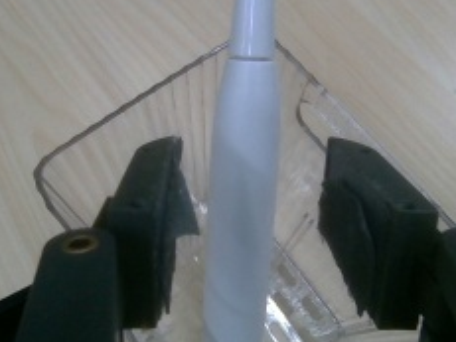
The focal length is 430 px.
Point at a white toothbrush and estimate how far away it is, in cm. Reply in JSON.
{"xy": [245, 125], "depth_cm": 13.7}
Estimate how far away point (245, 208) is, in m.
0.142
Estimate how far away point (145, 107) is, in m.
0.142
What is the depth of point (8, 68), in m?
0.281
